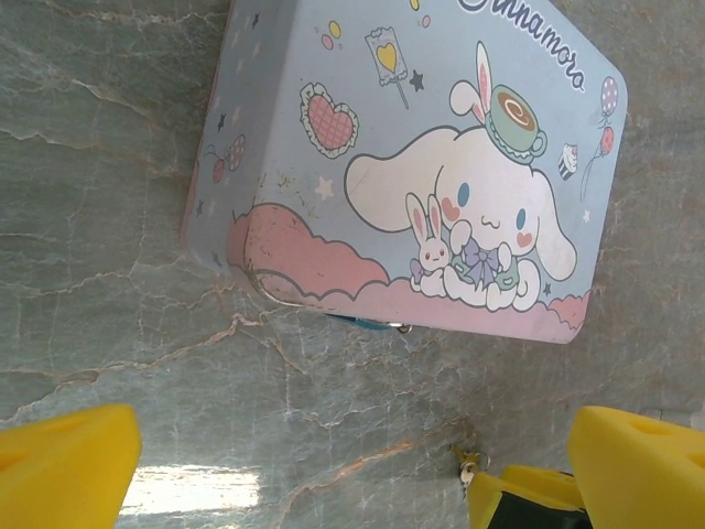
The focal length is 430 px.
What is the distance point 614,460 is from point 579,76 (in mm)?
159

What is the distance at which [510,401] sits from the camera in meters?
0.307

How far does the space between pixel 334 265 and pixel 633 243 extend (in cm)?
38.5

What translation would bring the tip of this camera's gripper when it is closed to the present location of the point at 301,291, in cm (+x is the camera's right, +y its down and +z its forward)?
(-1.3, -2.8, 2.1)

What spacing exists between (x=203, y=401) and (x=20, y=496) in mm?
119

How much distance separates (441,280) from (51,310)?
0.132 meters

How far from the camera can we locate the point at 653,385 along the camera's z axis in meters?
0.459

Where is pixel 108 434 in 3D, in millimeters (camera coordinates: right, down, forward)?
(-47, 33, 84)

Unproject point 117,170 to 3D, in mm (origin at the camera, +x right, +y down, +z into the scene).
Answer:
(-82, -34, 153)

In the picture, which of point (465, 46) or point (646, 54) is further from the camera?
point (646, 54)

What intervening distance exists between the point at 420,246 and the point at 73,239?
0.118m

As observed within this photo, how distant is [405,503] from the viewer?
25.6cm

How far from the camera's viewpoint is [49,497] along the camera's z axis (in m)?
0.068

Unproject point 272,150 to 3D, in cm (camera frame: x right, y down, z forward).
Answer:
(-1.8, -2.8, 10.6)

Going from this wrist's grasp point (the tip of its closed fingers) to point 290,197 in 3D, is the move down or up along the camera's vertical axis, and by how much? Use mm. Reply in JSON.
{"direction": "up", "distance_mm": 52}

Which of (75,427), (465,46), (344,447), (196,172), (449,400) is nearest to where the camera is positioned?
(75,427)

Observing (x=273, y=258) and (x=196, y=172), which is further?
(x=196, y=172)

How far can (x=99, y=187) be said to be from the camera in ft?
0.493

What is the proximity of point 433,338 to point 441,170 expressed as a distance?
0.138 metres

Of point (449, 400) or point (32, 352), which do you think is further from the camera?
point (449, 400)

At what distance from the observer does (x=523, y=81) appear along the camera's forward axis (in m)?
0.158

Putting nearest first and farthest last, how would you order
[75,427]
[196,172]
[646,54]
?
[75,427] → [196,172] → [646,54]

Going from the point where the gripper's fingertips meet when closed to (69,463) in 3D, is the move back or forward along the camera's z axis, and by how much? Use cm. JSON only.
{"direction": "back", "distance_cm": 2.1}

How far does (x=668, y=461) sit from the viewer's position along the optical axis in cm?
6.7

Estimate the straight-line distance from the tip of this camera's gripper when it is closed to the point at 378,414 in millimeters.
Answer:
151

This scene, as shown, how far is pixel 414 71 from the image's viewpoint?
5.05 inches

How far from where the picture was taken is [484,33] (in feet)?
0.470
